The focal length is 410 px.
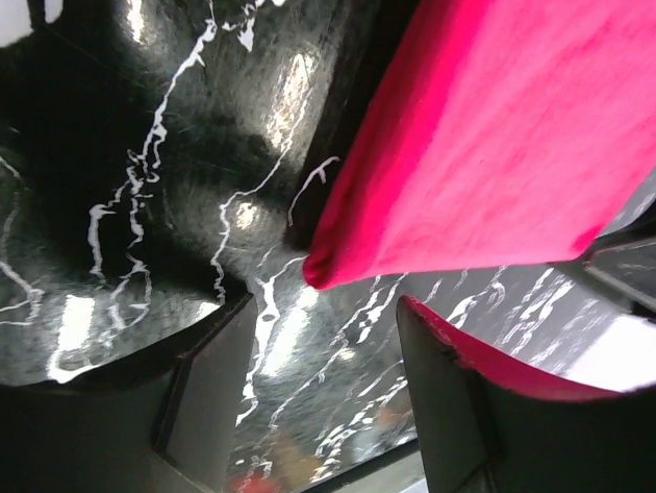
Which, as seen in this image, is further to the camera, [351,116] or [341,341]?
[341,341]

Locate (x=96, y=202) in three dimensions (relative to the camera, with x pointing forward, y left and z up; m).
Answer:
(0.099, 0.057, 0.011)

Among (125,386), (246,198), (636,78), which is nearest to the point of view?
(125,386)

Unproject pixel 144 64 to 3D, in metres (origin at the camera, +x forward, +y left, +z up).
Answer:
(0.087, 0.039, 0.039)

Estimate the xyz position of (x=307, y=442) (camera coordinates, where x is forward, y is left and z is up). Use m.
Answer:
(0.270, 0.014, -0.132)

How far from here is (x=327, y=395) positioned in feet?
0.79

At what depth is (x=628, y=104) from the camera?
0.18 m

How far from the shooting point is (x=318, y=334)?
0.19 meters

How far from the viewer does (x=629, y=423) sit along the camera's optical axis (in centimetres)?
4.0

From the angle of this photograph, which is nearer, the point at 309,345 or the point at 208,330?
the point at 208,330

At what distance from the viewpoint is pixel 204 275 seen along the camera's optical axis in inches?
5.22

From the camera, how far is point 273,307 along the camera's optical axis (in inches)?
6.38

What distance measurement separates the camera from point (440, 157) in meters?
0.13

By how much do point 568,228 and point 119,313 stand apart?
0.766 feet

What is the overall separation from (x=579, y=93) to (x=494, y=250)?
7.7 cm

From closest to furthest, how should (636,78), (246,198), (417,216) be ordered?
1. (246,198)
2. (417,216)
3. (636,78)

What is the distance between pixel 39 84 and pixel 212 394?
79mm

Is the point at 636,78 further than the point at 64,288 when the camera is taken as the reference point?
Yes

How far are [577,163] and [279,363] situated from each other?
0.559 feet

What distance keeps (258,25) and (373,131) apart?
45mm

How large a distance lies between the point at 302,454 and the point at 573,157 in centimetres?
24.5

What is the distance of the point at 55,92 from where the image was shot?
82 mm

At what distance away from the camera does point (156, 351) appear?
0.09 m
